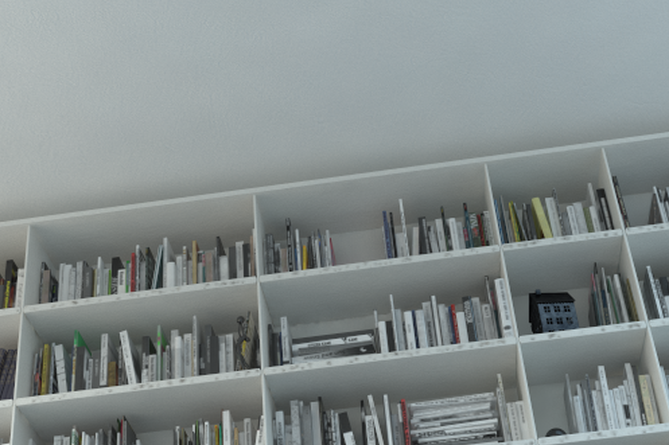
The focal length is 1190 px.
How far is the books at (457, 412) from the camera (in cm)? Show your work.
Opposite edges: (409, 416), (494, 404)
True size ≈ 28.8 cm
Apparent size = √((494 - 409)² + (416 - 404)²) = 86 px
Distance = focal length · true size / apparent size = 1190 · 28.8 / 86 = 398.5 cm
